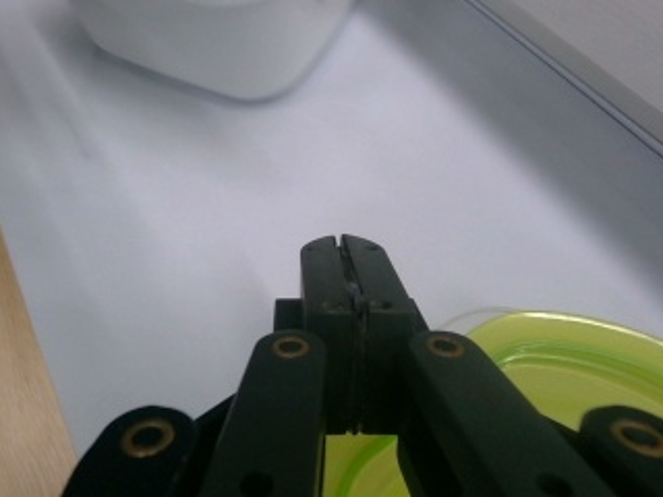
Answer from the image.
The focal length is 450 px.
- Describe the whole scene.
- A black gripper with closed jaws reaches in from the bottom over a plain white surface. A shiny yellow-green round object, like a dish or lid, sits at the lower right, partly behind the gripper, and the base of a white object shows at the top left. A strip of light wood is visible along the left edge, and a pale panel or ledge crosses the top right corner.
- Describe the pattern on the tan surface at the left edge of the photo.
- Light wood grain
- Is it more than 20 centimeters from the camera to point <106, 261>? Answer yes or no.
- No
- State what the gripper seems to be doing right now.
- Hovering with its jaws closed, holding nothing visible
